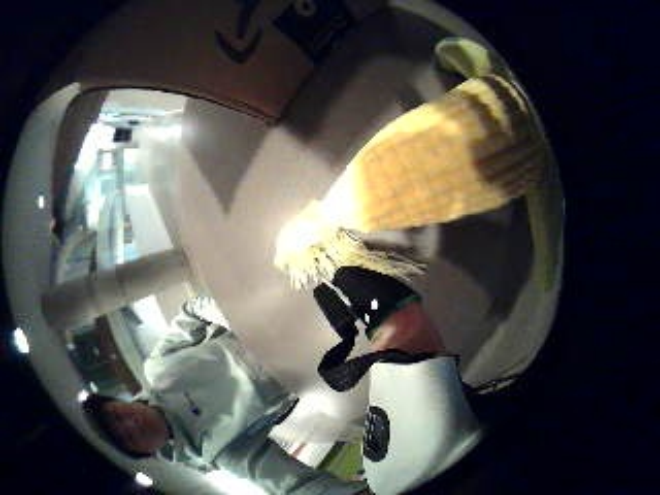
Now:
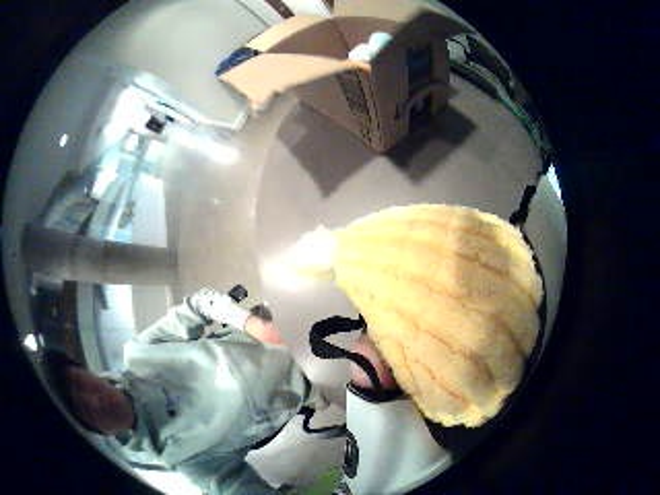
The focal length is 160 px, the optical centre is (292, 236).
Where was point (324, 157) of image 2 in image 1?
[213, 153]
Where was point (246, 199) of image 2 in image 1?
hidden
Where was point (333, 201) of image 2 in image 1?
[228, 217]
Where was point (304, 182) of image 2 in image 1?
[204, 193]
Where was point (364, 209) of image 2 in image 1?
[257, 228]
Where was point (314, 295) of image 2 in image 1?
[247, 322]
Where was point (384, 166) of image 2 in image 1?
[273, 146]
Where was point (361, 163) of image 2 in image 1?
[246, 151]
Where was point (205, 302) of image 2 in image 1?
[194, 310]
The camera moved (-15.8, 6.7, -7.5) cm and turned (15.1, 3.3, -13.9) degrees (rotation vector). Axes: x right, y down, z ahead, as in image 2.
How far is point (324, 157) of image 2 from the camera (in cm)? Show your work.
In image 1: (213, 153)
Lens distortion: too large to triangulate
Depth by eye: about 28.6 cm
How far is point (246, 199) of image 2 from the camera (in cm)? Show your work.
In image 1: hidden, so can't triangulate
Depth by eye: about 163.5 cm
